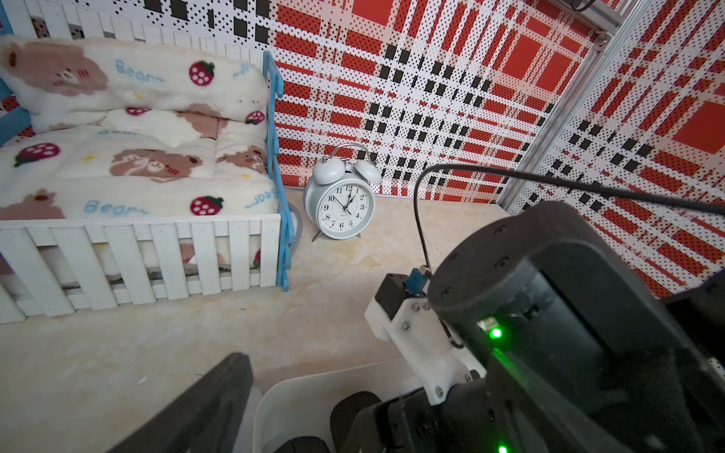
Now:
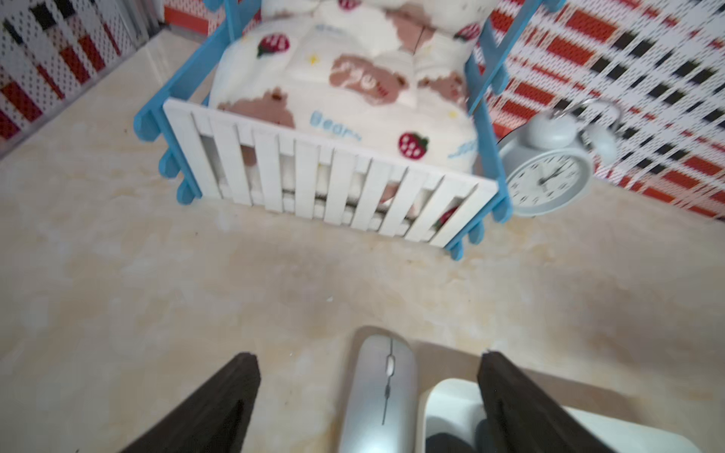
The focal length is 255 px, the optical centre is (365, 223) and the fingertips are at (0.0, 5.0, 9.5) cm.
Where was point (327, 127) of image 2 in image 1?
[106, 210]
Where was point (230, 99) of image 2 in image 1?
out of view
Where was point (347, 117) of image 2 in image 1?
[130, 198]
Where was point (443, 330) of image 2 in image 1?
[282, 357]
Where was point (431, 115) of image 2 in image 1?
[225, 180]
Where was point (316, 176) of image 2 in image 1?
[97, 258]
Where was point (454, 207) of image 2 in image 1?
[259, 245]
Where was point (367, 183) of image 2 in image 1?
[158, 248]
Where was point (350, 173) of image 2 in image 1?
[134, 244]
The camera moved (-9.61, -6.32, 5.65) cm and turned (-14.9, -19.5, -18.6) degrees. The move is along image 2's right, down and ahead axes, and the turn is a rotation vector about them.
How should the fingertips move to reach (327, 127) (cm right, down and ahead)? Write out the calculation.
Same point in image 1: (106, 210)
Lens distortion: small
With the camera's turn undone = (106, 210) rotated by (14.9, 19.5, 18.6) degrees = (251, 94)
Shift in x = 251 - 327 = -76 px
Pixels from centre = 251 - 365 = -114 px
Depth = (focal length * move right - pixels from centre * move ahead) / shift = (255 * (-9.61) - (-114) * 5.65) / (-76) = (-2450.55 - (-644.1)) / (-76) = -1806.45 / (-76) = 23.8 cm
Right of the camera: about -3.5 cm
Down from the camera: about -8.5 cm
Offset = (right, down, depth) - fingertips = (-3.5, -8.5, 23.8) - (0.0, 5.0, 9.5) = (-3.5, -13.5, 14.3) cm
Is that point where the fingertips would close? no
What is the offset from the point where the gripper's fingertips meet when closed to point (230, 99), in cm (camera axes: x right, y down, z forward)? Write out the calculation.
Same point in image 1: out of view, so can't triangulate
Depth by eye: about 24.6 cm
Right of the camera: about -13.0 cm
Down from the camera: about -11.3 cm
Offset = (right, down, depth) - fingertips = (-13.0, -11.3, 24.6) - (0.0, 5.0, 9.5) = (-13.0, -16.3, 15.1) cm
Is that point where the fingertips would close? no
